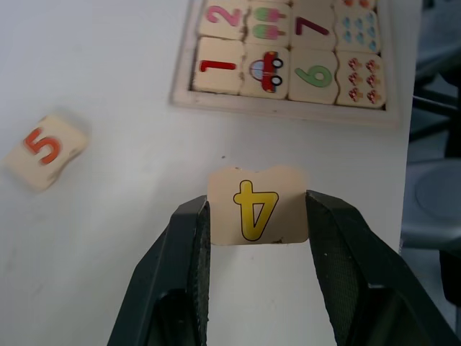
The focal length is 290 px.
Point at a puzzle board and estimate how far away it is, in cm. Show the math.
Position in the image: (305, 59)
Opposite edges: (178, 63), (393, 63)
Size in the image = 393 - 178 = 215 px
Physical size ~ 13.1 cm
Depth = focal length * physical size / size in the image = 290 * 13.1 / 215 = 17.7 cm
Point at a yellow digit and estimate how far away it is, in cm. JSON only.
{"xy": [253, 226], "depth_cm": 9.7}
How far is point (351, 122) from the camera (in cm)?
15.9
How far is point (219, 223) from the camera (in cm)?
9.8
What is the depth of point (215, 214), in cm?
9.9
